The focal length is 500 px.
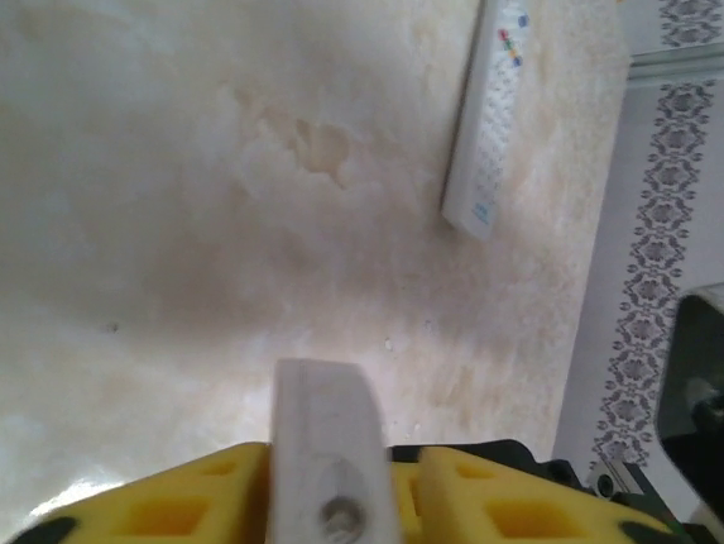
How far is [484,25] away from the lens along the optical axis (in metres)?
0.35

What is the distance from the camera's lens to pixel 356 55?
253mm

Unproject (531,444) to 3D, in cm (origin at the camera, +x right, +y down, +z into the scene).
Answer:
(20.2, 20.7, 59.4)

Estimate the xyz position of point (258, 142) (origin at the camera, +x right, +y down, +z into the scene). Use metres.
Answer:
(-0.043, -0.054, 0.208)

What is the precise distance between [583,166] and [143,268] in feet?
1.93

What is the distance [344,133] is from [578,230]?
48.2cm

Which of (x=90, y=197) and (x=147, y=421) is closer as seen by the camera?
(x=90, y=197)

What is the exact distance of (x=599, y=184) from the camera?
2.317 ft

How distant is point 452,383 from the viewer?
39.2 cm

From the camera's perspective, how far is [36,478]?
0.490 feet

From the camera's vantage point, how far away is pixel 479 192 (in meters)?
0.33

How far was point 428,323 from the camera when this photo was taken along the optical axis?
1.142 feet

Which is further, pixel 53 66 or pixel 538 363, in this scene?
pixel 538 363

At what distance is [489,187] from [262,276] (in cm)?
19.3

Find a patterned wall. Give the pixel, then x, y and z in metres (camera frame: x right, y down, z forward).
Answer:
[674,232], at (0.459, -0.058, 0.744)

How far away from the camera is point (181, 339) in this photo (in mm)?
188

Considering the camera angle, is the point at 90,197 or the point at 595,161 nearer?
the point at 90,197

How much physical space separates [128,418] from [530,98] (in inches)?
16.52
